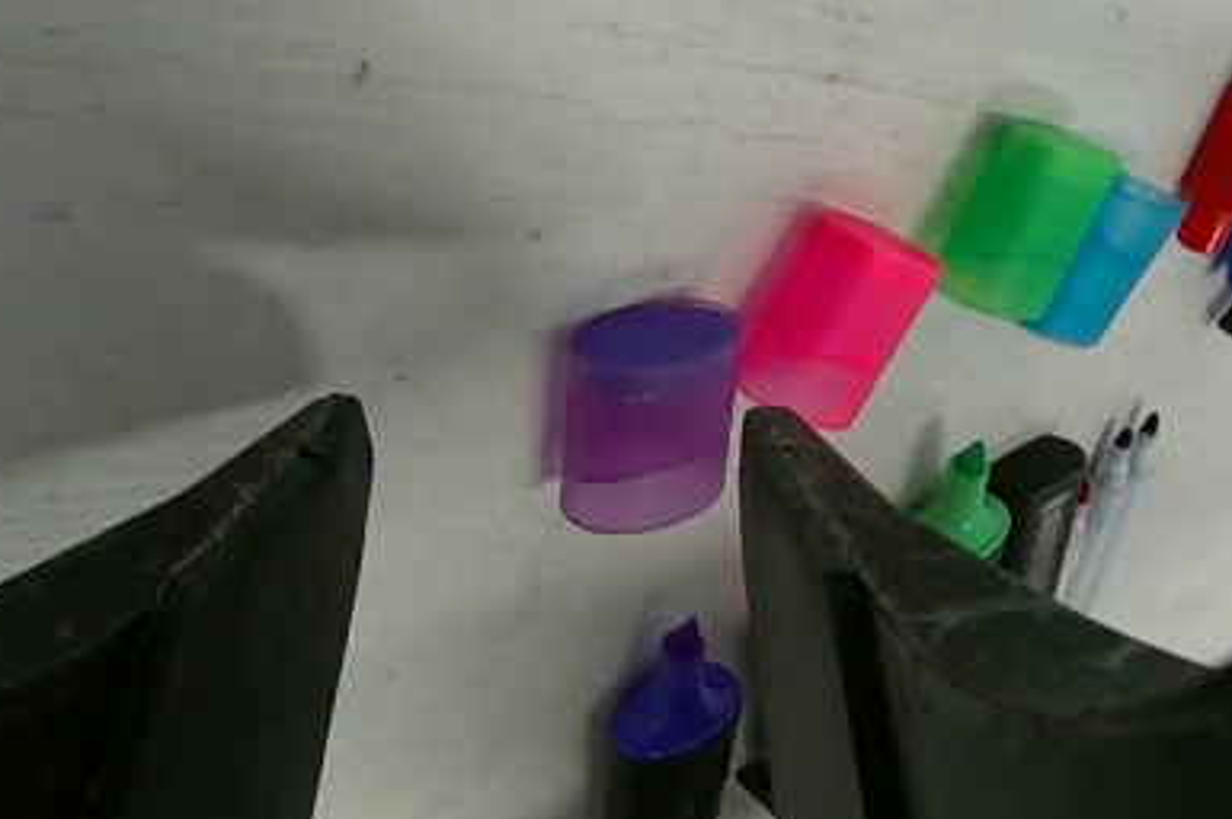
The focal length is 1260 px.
Does the width of the green highlighter located at (1025, 190) exceed 1.1 centimetres? Reply YES or NO.
Answer: YES
The green highlighter located at (1025, 190) and the purple cap located at (651, 366): which is further from the camera? Tell me briefly.
Answer: Looks like the green highlighter.
How far do you reckon the small dark blue cap located at (686, 702) is from the purple cap located at (651, 366) (centimeters)? Tell me briefly.
Answer: 8.6 centimetres or so.
Estimate the distance between the camera and the small dark blue cap located at (686, 702). Use centimeters. Tell me briefly.
Answer: Looks like 22.8 centimetres.
